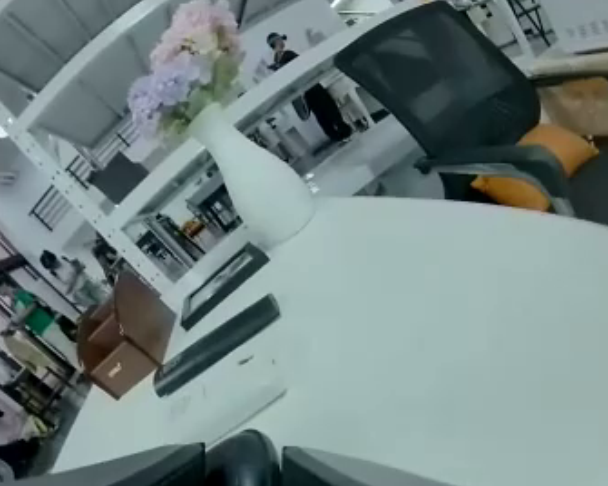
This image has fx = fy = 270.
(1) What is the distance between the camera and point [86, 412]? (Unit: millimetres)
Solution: 330
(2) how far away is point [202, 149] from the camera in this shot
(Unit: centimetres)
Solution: 74.0
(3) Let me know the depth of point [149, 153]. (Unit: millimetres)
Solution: 5095
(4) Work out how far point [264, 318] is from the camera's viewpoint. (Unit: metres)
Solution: 0.230
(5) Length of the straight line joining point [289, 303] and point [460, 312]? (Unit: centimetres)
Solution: 14.4
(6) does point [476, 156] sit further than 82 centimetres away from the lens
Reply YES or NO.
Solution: NO
